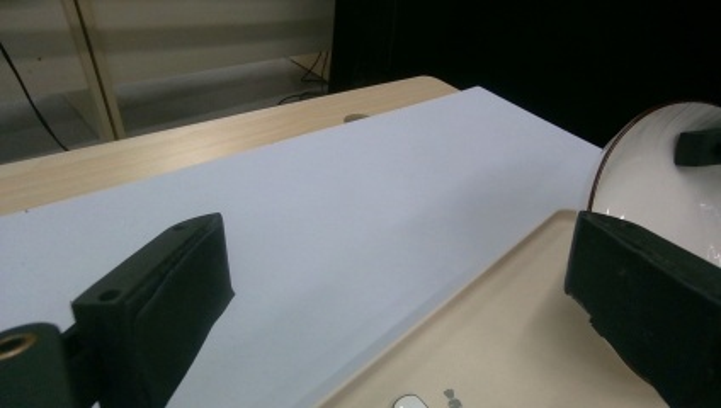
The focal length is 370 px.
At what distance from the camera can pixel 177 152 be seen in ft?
1.25

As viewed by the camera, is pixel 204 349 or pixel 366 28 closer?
pixel 204 349

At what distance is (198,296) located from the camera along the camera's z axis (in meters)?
0.07

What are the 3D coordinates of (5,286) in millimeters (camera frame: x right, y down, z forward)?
(-214, 50, 221)

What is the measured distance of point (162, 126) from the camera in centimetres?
152.7

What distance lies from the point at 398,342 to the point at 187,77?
6.534 ft

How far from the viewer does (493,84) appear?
1.16m

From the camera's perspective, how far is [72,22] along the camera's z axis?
1.10 meters

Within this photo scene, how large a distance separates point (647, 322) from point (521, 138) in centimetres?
47.9

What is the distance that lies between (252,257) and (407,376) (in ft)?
0.44

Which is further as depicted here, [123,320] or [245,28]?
[245,28]

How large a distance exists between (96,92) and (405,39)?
1105 millimetres

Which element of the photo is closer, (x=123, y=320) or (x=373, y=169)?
(x=123, y=320)

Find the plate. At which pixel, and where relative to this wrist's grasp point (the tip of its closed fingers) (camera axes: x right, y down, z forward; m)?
(653,179), offset (0.195, -0.025, 0.142)

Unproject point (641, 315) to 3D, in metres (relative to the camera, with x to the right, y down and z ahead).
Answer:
(0.050, 0.020, 0.065)

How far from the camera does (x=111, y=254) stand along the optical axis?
0.25m

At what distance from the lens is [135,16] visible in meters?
1.21

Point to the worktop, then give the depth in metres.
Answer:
(340, 211), 0.326 metres

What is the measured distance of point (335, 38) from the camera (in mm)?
1360
